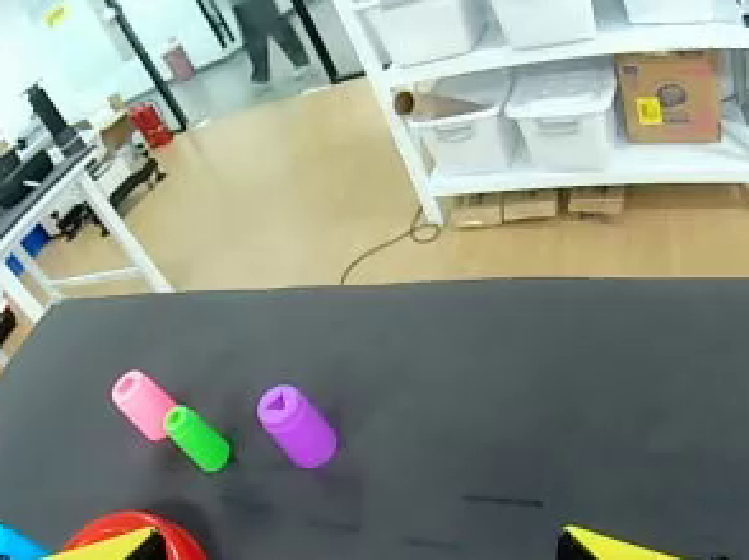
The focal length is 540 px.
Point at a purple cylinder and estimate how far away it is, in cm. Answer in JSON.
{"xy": [289, 416], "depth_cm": 33.0}
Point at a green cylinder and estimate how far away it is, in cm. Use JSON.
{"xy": [197, 441], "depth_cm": 37.1}
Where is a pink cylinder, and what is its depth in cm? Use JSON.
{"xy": [136, 393], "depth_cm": 41.2}
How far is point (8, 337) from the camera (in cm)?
268.3
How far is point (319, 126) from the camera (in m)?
2.826
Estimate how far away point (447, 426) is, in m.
0.343
